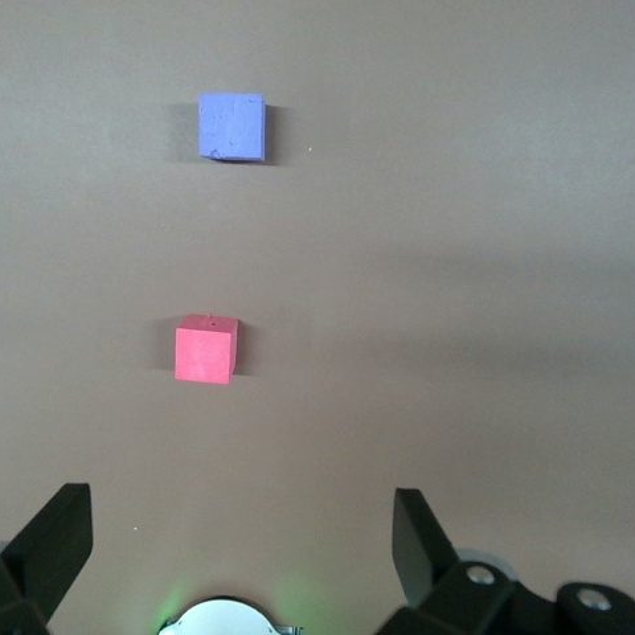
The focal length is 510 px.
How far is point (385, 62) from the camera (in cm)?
52.6
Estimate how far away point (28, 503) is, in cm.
68.4
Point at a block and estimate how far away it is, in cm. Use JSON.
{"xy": [232, 126], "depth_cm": 49.6}
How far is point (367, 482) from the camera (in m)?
0.650
